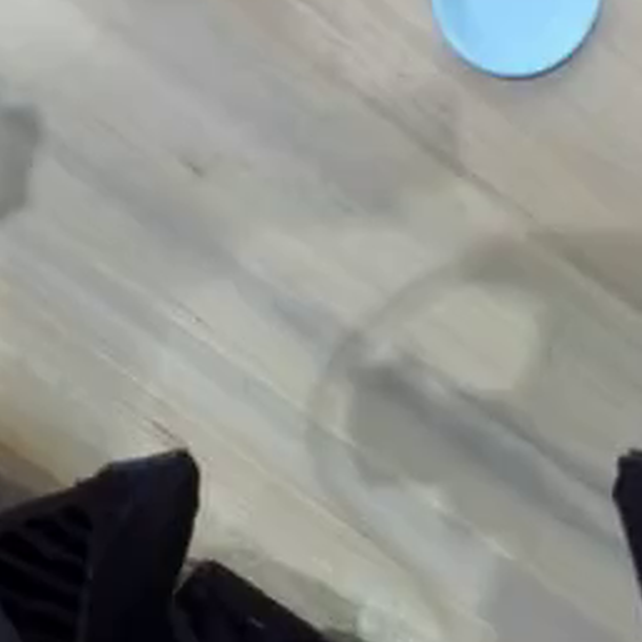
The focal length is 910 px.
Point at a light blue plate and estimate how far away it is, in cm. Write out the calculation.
Position in the image: (518, 16)
Edge pixels: (438, 28), (590, 28)
Size in the image = 590 - 438 = 152 px
Real size ≈ 7.1 cm
Distance = focal length · real size / size in the image = 910 · 7.1 / 152 = 42.5 cm
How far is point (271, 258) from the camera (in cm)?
47.1
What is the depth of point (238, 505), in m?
0.506
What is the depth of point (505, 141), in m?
0.449
